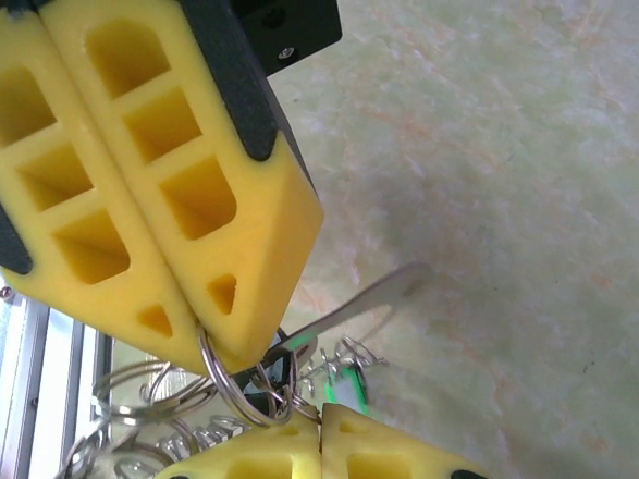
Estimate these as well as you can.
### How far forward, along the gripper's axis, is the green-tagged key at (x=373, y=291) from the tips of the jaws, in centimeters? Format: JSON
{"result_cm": 22}

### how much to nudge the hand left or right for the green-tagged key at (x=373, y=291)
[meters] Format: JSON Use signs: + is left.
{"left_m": -0.05}

